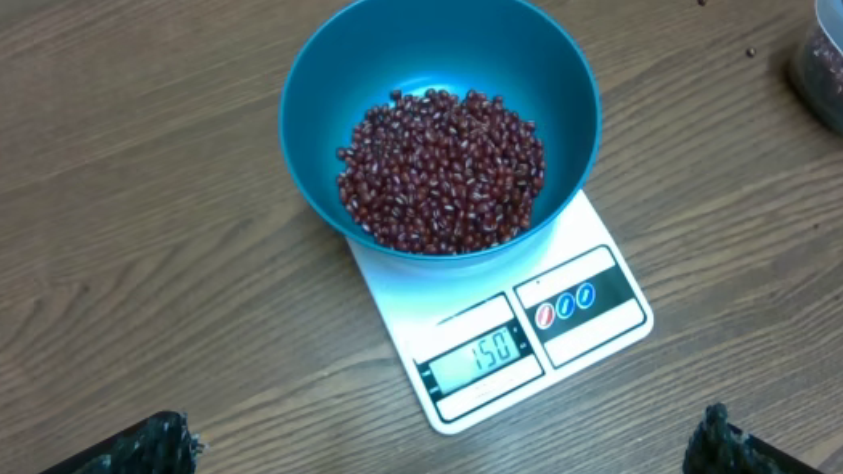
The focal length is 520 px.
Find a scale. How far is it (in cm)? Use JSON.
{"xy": [506, 320], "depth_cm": 32.0}
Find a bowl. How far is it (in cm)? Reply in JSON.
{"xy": [453, 37], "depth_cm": 32.6}
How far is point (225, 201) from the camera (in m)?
0.370
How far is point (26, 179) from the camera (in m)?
0.377
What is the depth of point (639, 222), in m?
0.362
